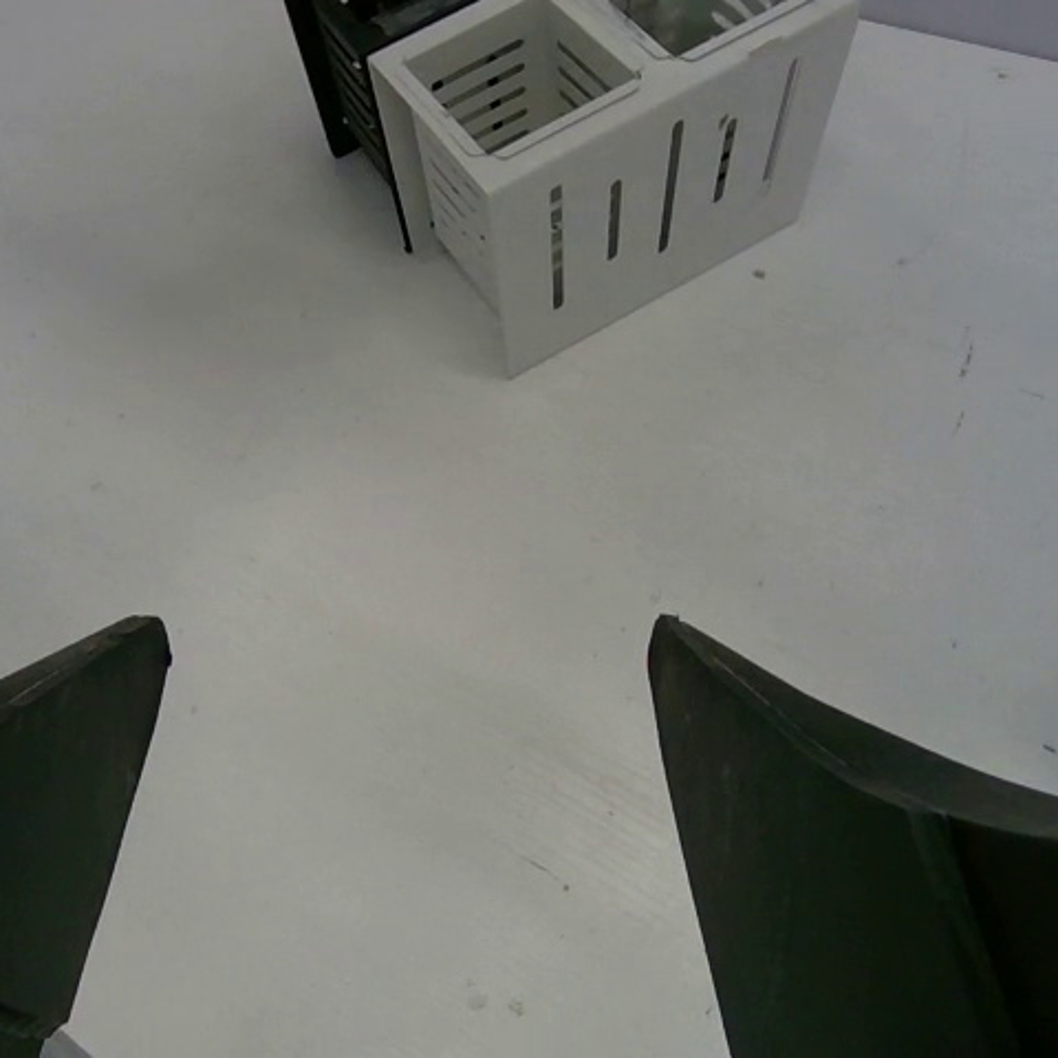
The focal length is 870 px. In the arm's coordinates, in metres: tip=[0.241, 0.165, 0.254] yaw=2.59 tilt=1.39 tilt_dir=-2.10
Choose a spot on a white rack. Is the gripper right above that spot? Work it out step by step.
White rack: at (618, 155)
Spot straight below the gripper: (512, 854)
Gap right in the picture ≈ 0.063 m
Gap up in the picture ≈ 0.263 m
Picture right, in the arm's axes = (cos(yaw), sin(yaw)) = (cos(2.59), sin(2.59)) = (-0.852, 0.524)
Picture up, in the arm's axes = (-sin(yaw), cos(yaw)) = (-0.524, -0.852)
Move = gap right × picture right + gap up × picture up = 0.063 × (-0.852, 0.524) + 0.263 × (-0.524, -0.852) = (-0.191, -0.191) m
Target = tip + move = (0.241, 0.165) + (-0.191, -0.191) = (0.050, -0.026) m
Distance to move = √((-0.191)² + (-0.191)²) = 0.270 m
Lined up (within 0.02 m)? 0.270 ≥ 0.02, so no
